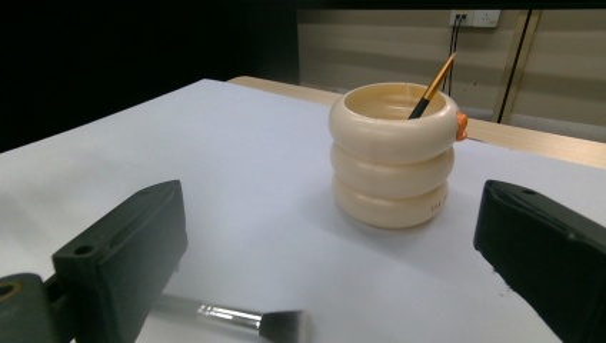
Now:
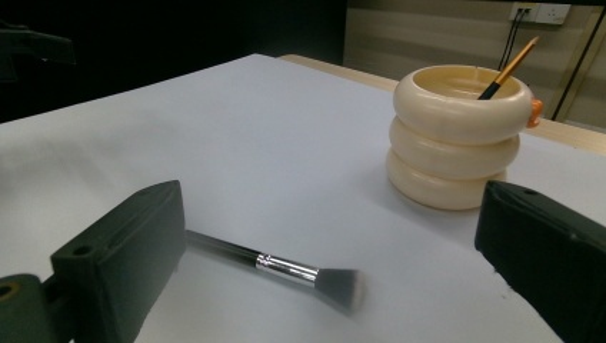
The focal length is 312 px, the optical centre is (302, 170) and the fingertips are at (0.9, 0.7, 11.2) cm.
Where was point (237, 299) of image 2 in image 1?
out of view
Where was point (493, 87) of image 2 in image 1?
[423, 103]
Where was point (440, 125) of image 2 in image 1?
[373, 147]
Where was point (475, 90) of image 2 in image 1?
[409, 105]
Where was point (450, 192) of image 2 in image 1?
[394, 211]
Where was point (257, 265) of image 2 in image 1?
[199, 317]
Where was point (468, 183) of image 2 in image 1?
[409, 201]
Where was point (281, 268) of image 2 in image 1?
[223, 318]
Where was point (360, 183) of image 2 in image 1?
[309, 210]
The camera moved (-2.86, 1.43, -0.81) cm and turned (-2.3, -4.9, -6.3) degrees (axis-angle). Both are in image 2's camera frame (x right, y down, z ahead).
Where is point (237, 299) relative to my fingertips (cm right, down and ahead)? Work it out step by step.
Same point in image 1: out of view, so can't triangulate
Depth by eye ≈ 20.8 cm
Right of the camera = (x − centre x) × depth / focal length = (237 − 302) × 20.8 / 312 = -4.3 cm
Down from the camera = (y − centre y) × depth / focal length = (299 − 170) × 20.8 / 312 = 8.6 cm
From the fingertips = (right, down, depth) − fingertips = (-4.3, 8.6, 20.8) − (0.9, 0.7, 11.2) = (-5.2, 7.9, 9.6) cm
Is that point where the fingertips would close? no
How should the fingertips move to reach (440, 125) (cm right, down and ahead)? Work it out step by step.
Same point in image 1: (373, 147)
Lens distortion: small
Without the rotation = (373, 147) rotated by (2.3, 4.9, 6.3) degrees = (405, 143)
Disparity in x = 405 − 440 = -35 px
Pixels from centre = 405 − 302 = 103 px
Depth = (focal length × move right − pixels from centre × move ahead) / disparity = (312 × (-2.86) − 103 × (-0.81)) / (-35) = (-892.32 − (-83.43)) / (-35) = -808.89 / (-35) = 23.1 cm
Right of the camera = (x − centre x) × depth / focal length = (440 − 302) × 23.1 / 312 = 10.2 cm
Down from the camera = (y − centre y) × depth / focal length = (125 − 170) × 23.1 / 312 = -3.3 cm
From the fingertips = (right, down, depth) − fingertips = (10.2, -3.3, 23.1) − (0.9, 0.7, 11.2) = (9.3, -4.0, 11.9) cm
Is that point where the fingertips would close? no
